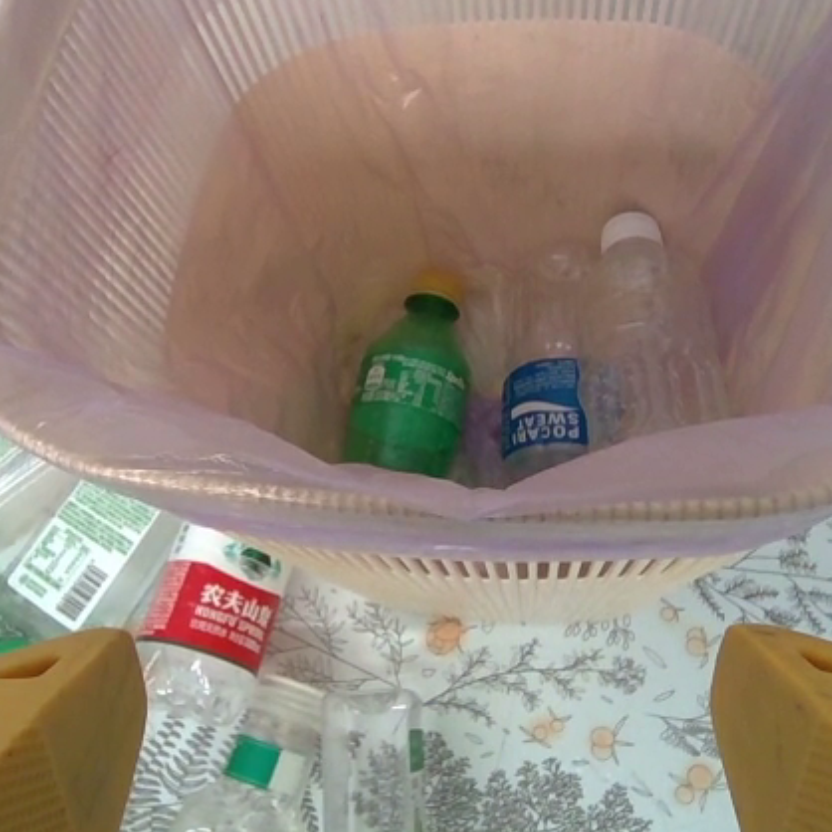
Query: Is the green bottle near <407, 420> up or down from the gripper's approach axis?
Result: down
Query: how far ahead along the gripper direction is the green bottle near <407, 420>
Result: about 28.0 cm
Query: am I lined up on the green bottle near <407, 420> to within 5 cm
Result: no
